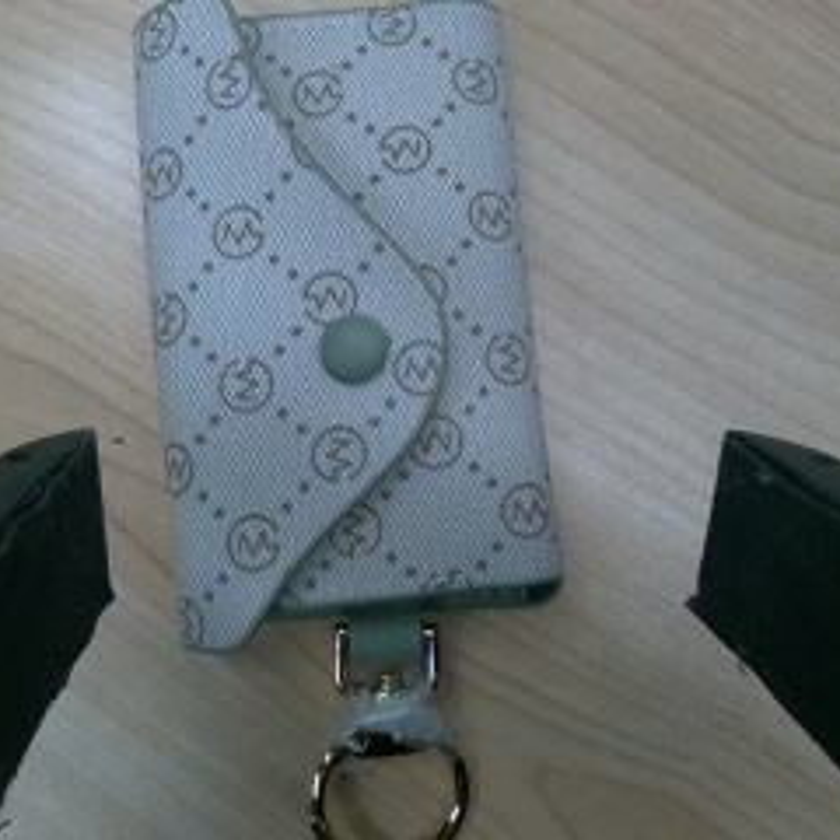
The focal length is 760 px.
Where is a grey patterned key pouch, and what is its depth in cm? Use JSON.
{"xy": [351, 330], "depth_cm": 11.7}
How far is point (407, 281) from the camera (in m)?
0.12
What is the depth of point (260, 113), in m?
0.12
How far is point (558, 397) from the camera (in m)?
0.14
